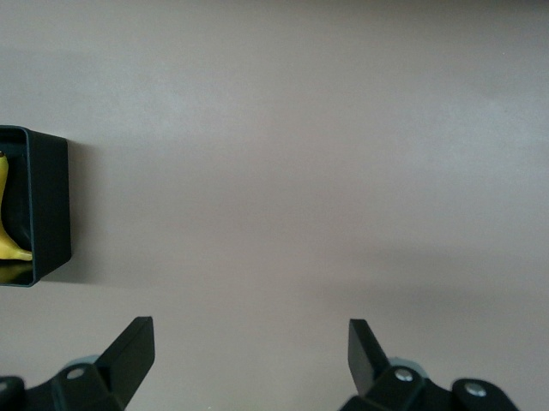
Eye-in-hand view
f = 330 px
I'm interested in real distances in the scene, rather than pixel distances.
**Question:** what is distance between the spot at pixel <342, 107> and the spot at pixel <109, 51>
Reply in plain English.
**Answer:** Straight-line distance, the spot at pixel <342, 107> to the spot at pixel <109, 51>: 15.8 inches.

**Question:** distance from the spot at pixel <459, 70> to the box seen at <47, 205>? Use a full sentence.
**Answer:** The vector from the spot at pixel <459, 70> to the box seen at <47, 205> has a length of 27.4 inches.

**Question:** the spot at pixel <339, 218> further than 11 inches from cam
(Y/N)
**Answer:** Y

